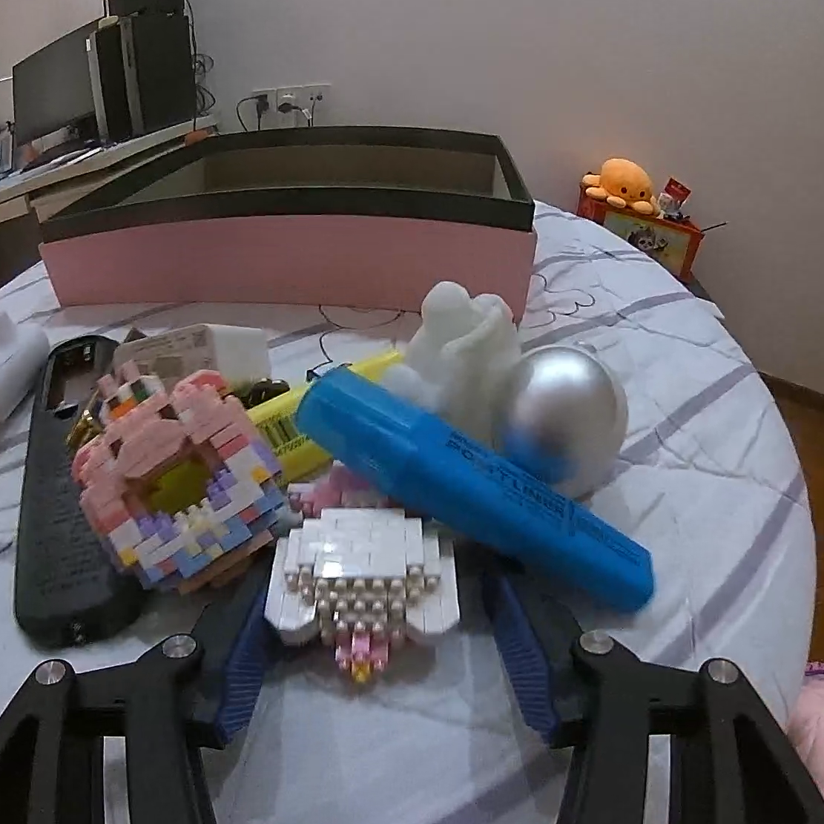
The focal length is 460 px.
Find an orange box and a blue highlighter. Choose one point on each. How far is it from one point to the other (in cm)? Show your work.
Orange box: at (670, 242), depth ≈ 92.5 cm
Blue highlighter: at (439, 472), depth ≈ 10.1 cm
Gap across the image ≈ 90.0 cm
Depth gap = 92.5 - 10.1 = 82.4 cm
Total distance = √(gap across the image² + depth gap²) = √(90.0² + 82.4²) = 122.0 cm
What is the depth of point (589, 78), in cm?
83.8
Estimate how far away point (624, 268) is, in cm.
26.0
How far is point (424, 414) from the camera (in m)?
0.110
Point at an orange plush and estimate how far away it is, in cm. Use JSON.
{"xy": [621, 185], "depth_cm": 87.8}
